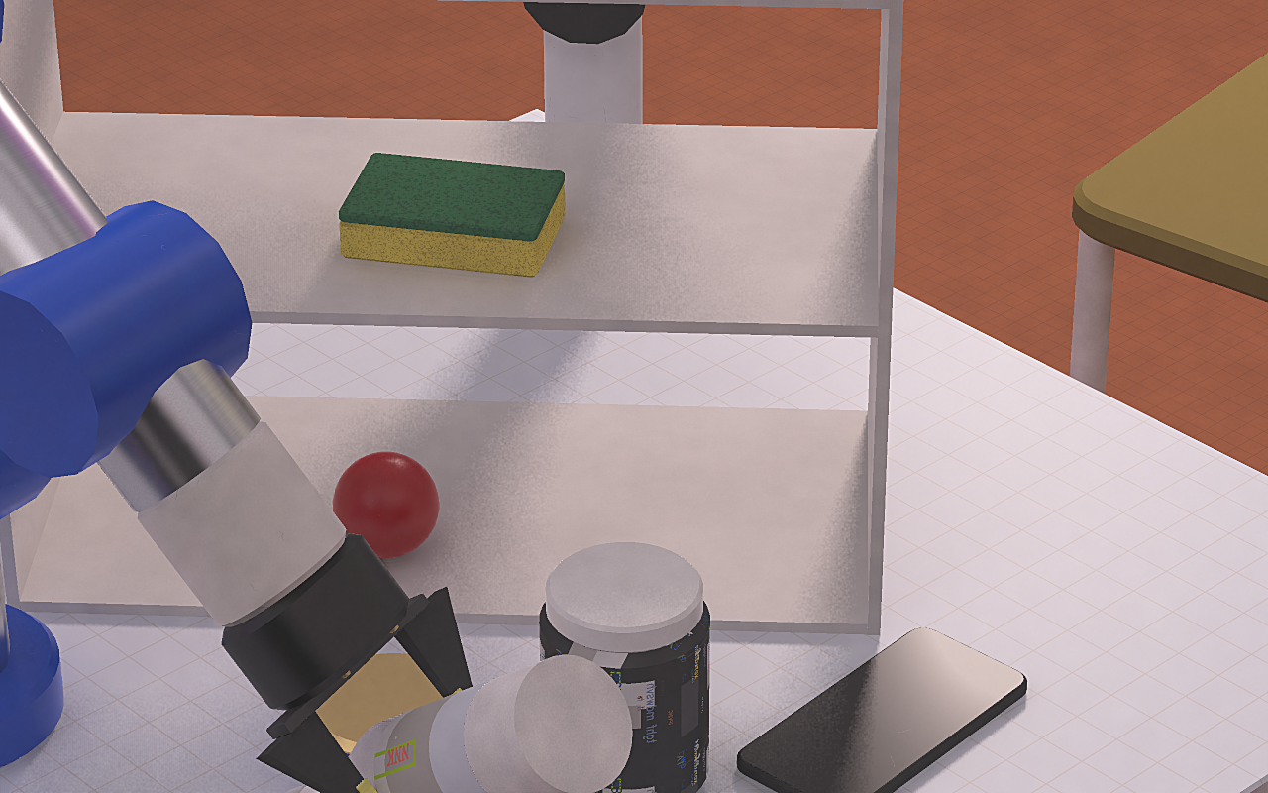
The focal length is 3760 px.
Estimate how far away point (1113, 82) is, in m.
3.98
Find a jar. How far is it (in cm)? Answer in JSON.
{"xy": [644, 652], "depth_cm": 177.8}
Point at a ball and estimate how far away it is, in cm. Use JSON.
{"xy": [387, 503], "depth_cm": 197.5}
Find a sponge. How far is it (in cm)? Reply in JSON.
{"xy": [453, 214], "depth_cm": 190.5}
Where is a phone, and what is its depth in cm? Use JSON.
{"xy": [885, 719], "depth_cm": 188.4}
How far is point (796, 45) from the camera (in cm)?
405.6
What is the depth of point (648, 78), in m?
3.99
